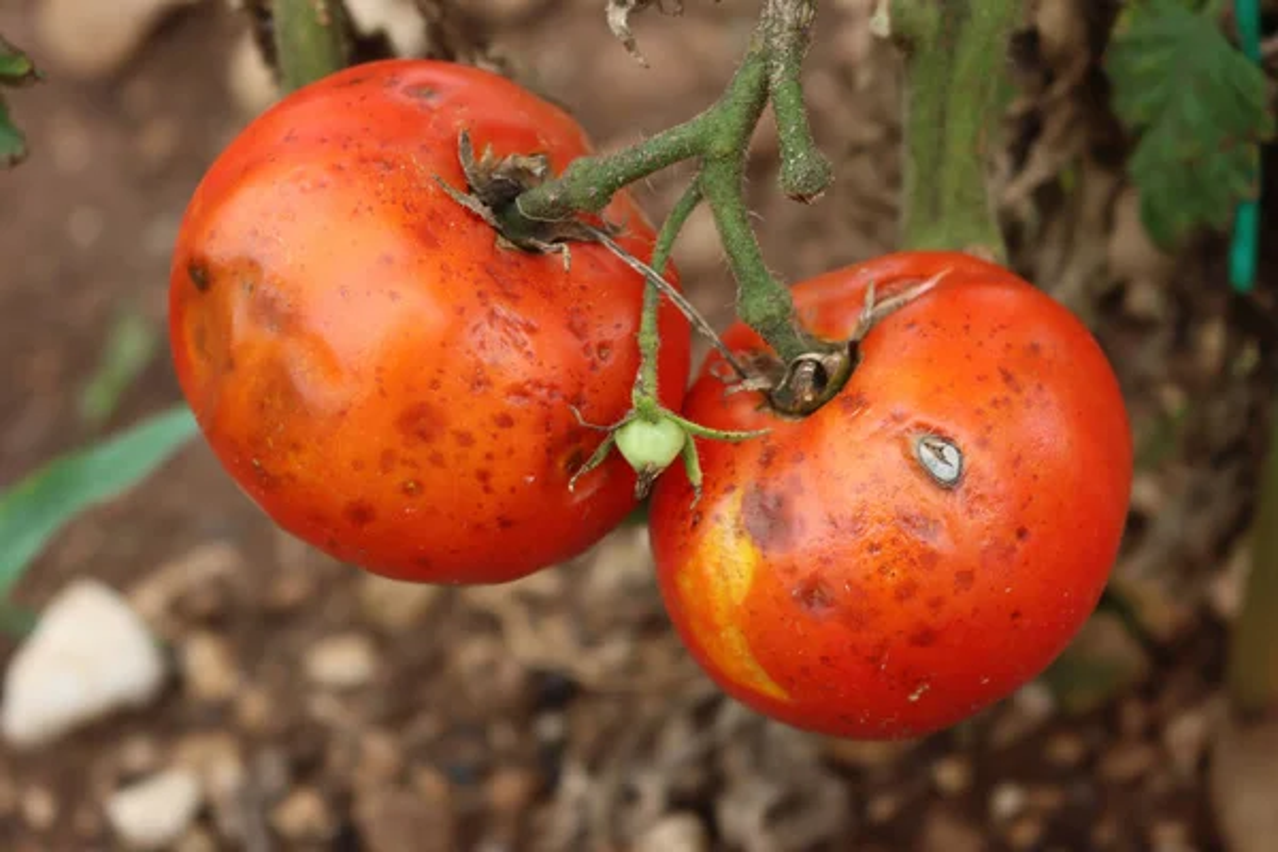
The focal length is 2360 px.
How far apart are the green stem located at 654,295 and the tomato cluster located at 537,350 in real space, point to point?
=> 0.018 m.
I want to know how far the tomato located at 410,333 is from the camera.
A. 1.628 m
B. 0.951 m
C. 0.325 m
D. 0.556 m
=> C
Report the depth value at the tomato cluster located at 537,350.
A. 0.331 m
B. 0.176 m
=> A
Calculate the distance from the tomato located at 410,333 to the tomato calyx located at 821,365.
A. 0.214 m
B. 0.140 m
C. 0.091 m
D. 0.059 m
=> D
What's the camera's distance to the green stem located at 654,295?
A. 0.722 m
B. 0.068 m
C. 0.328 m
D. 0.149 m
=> C
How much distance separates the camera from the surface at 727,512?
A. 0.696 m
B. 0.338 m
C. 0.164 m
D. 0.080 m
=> B
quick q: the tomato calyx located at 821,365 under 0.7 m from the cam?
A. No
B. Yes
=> B
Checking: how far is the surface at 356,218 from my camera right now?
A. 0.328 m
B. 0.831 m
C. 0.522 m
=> A
